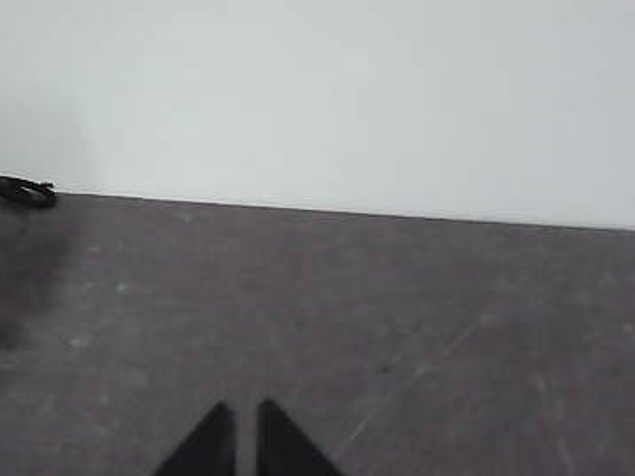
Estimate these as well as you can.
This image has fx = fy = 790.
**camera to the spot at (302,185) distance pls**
74.4 centimeters.

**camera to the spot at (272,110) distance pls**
71.3 centimeters.

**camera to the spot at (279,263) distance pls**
62.6 centimeters.

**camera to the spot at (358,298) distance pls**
58.4 centimeters.

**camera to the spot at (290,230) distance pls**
69.6 centimeters.

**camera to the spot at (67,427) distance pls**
39.5 centimeters.

